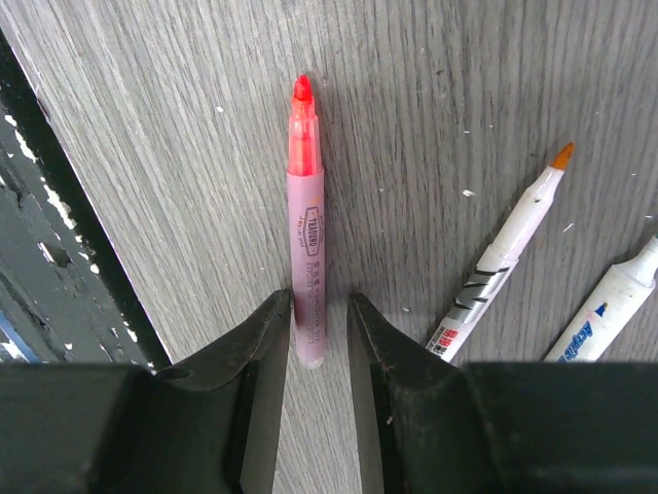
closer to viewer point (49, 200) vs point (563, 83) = point (563, 83)
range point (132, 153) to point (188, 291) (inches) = 2.2
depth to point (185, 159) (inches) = 5.0
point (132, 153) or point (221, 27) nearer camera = point (221, 27)
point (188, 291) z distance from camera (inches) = 6.2
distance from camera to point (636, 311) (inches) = 5.3
